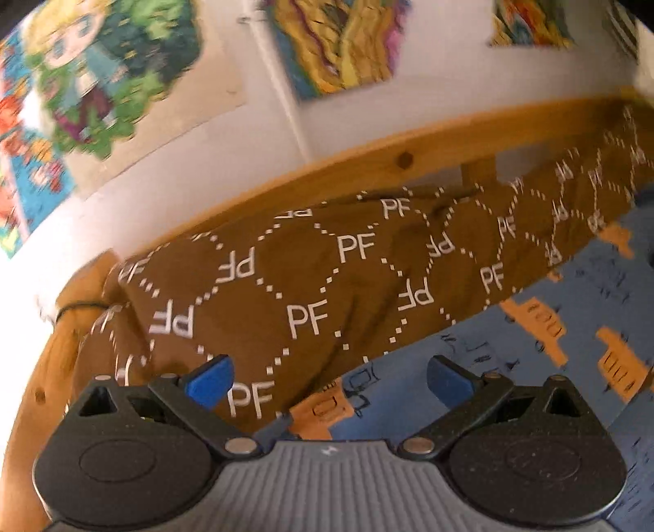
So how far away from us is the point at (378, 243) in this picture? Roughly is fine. Depth: 316 mm.
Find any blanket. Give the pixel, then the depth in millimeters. (311, 282), 286 mm
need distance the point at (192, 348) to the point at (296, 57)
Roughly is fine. The distance is about 345 mm.
